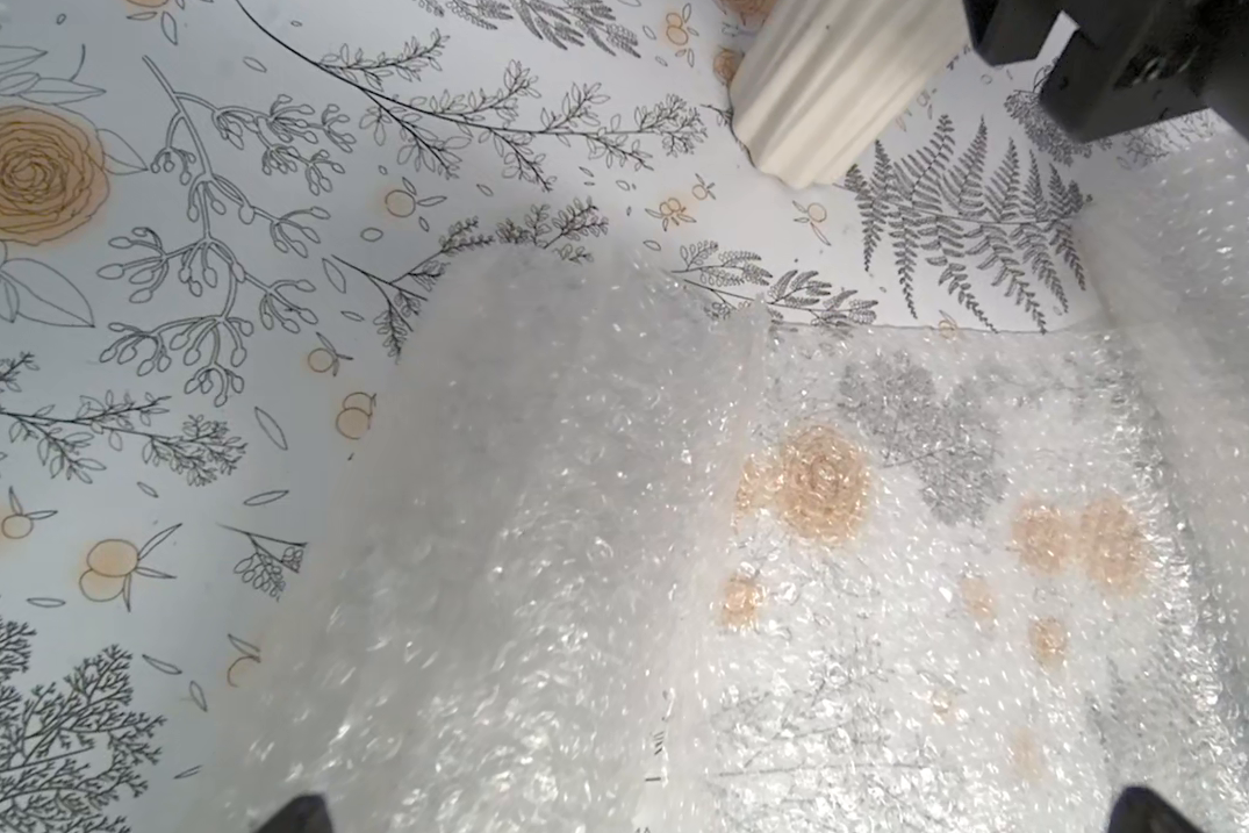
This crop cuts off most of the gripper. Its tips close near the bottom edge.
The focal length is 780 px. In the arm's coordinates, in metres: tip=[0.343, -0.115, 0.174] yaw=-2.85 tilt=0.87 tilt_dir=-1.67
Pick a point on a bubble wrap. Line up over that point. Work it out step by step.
Bubble wrap: pixel (463, 694)
Where the gripper would land: (554, 753)
Offset right in the picture ≈ -0.020 m
Offset up in the picture ≈ 0.011 m
Picture right, in the arm's axes = (cos(yaw), sin(yaw)) = (cos(-2.85), sin(-2.85)) = (-0.958, -0.287)
Picture up, in the arm's axes = (-sin(yaw), cos(yaw)) = (0.287, -0.958)
Move = offset right × picture right + offset up × picture up = -0.020 × (-0.958, -0.287) + 0.011 × (0.287, -0.958) = (0.022, -0.005) m
Goal = tip + move = (0.343, -0.115) + (0.022, -0.005) = (0.365, -0.120) m
Length of the move = √(0.022² + (-0.005)²) = 0.023 m
Lined up already (within 0.02 m)? 0.023 ≥ 0.02, so no
